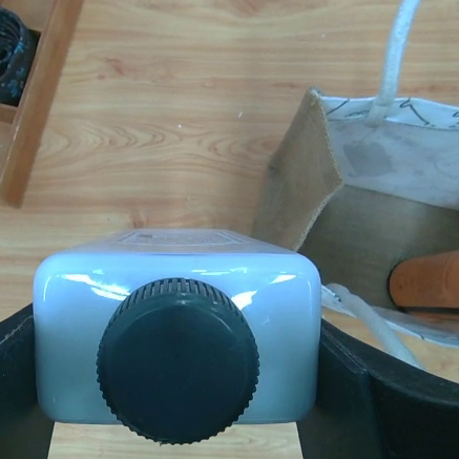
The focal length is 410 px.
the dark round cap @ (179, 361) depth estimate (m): 0.088
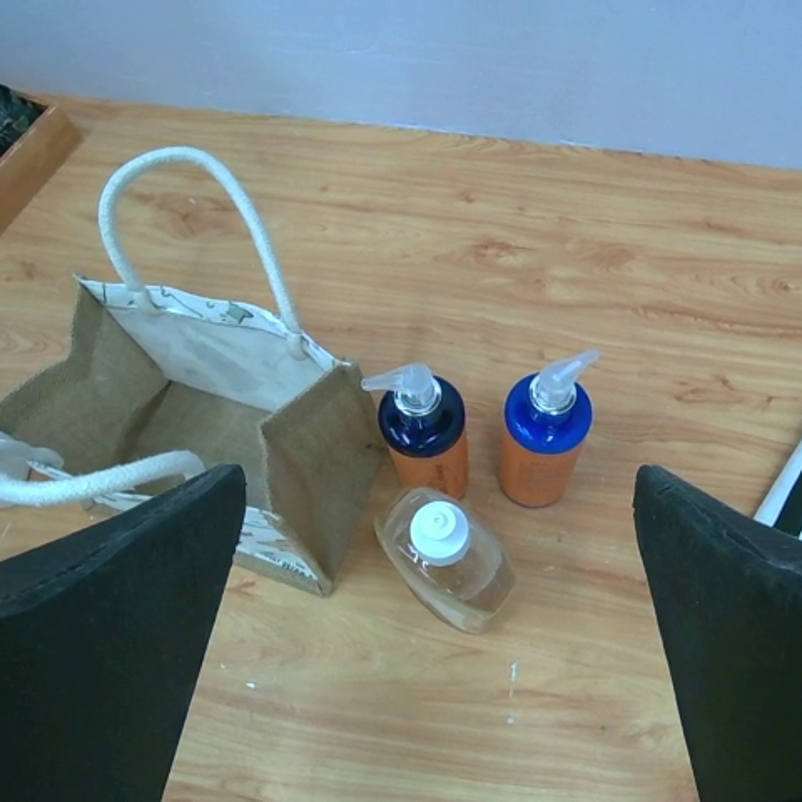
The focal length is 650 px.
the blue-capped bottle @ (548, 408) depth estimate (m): 0.386
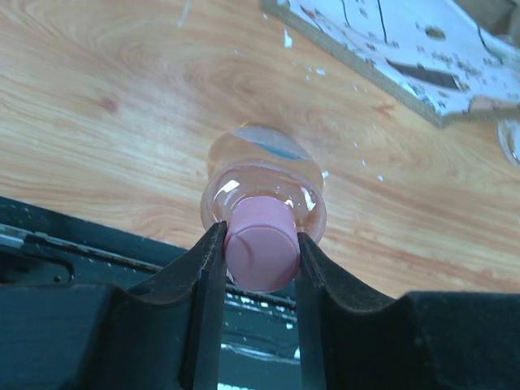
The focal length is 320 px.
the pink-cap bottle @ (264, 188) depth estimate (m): 0.160
